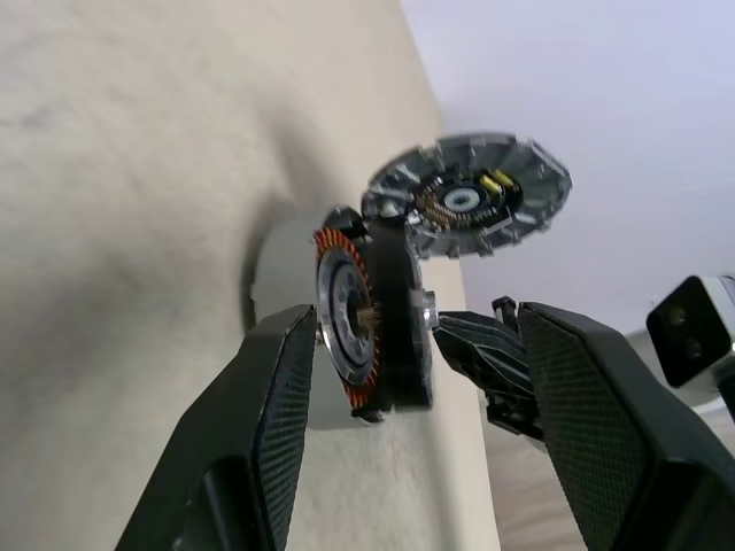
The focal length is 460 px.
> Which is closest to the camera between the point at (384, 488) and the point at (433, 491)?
The point at (384, 488)
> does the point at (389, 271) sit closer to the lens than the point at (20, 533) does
No
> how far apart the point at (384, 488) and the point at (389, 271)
13.1 cm
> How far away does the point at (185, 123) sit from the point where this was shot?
13.9 cm
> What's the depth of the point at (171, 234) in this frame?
12.4 cm
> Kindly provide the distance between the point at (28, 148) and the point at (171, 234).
3.9 cm
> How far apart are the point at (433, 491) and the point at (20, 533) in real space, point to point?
27.6 cm
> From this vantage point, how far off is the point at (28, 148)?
9.1 cm
